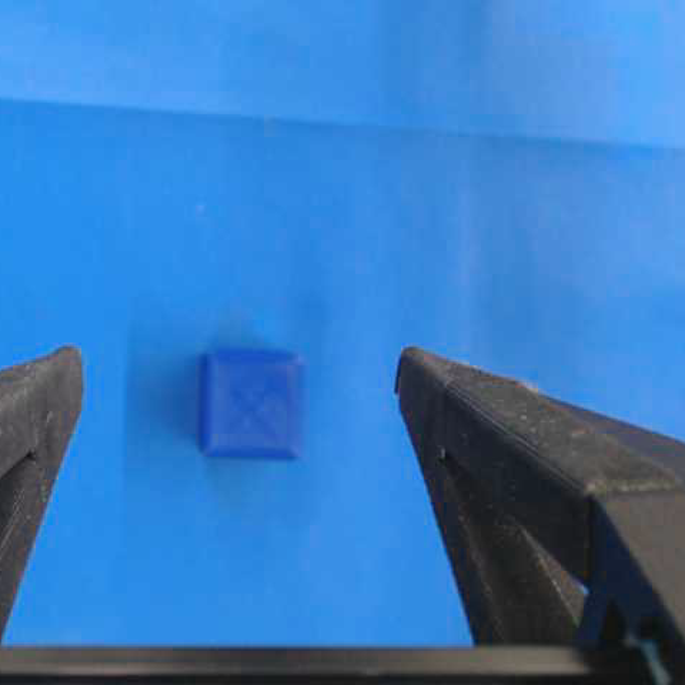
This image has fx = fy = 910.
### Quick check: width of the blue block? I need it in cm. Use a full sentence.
The blue block has a width of 3.8 centimeters.

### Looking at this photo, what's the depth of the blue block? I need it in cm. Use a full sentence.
The picture puts the blue block at a depth of 32.7 centimeters.

